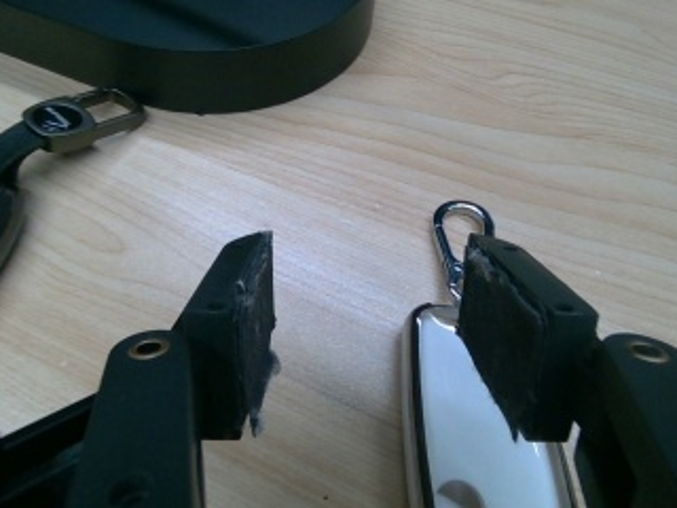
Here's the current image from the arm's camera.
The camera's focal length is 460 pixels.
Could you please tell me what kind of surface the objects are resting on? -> They are resting on a light surface with a wood-grain pattern.
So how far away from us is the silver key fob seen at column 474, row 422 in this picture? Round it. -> 0.13 m
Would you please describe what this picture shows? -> The picture shows two black gripper fingers over a light wood-grain surface, with a shiny silver object with a metal clip by the right finger, a dark strap-like item with a metal clasp at the left, and part of a black rounded object at the top.
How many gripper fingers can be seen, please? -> There are two gripper fingers in view.
